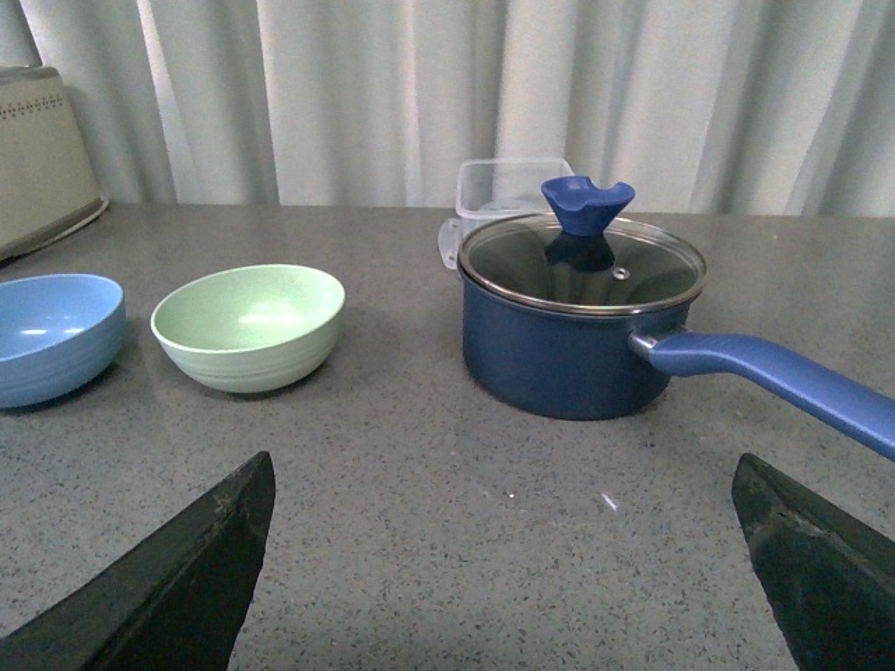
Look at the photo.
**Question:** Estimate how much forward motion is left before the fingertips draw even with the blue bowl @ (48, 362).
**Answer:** 224 mm.

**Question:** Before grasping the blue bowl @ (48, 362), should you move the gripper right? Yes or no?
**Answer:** No.

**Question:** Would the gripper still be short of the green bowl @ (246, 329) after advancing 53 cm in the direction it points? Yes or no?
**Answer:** No.

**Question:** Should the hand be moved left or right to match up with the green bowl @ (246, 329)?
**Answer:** Left.

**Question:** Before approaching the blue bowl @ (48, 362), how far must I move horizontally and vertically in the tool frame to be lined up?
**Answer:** Left 267 mm and down 120 mm.

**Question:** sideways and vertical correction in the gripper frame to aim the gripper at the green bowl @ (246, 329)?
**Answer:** Left 172 mm and down 147 mm.

